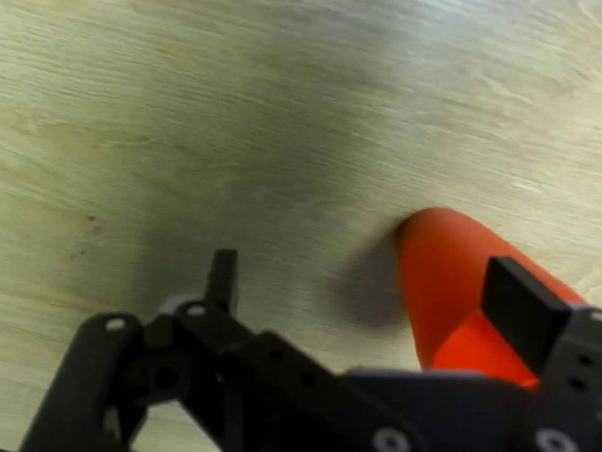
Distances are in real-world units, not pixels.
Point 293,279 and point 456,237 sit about 0.125 meters from each other.
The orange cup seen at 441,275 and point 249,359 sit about 0.162 meters from each other.
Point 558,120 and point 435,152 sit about 0.075 meters from each other.
